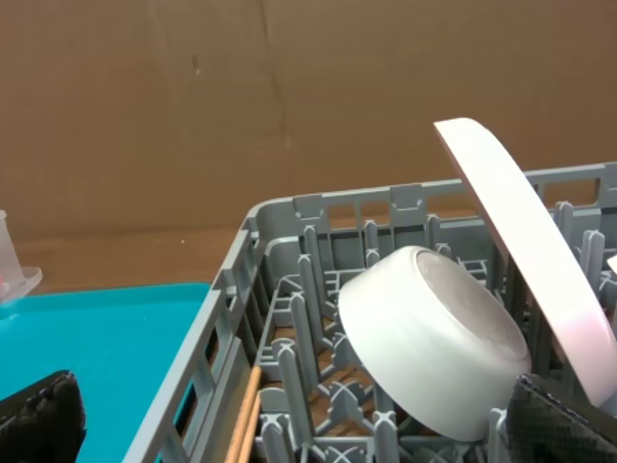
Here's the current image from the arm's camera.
> Of the two, the point at <401, 149> and the point at <24, 341>, which one is farther back?
The point at <401, 149>, by depth.
> which one closer to camera, the point at <0, 426> or the point at <90, 14>?
The closer one is the point at <0, 426>.
> Find the real distance, not the image one, between the point at <24, 341> and the point at <0, 426>.
480 mm
> How far is the point at <370, 19> from where the picture was taken?
Its depth is about 517 mm.
